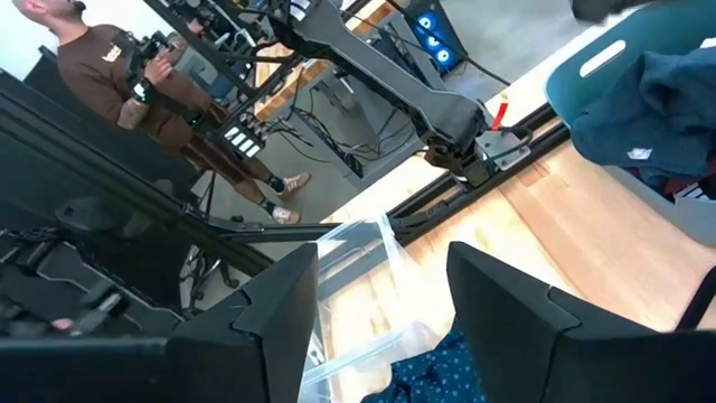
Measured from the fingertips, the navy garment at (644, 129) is 38.6 centimetres away.
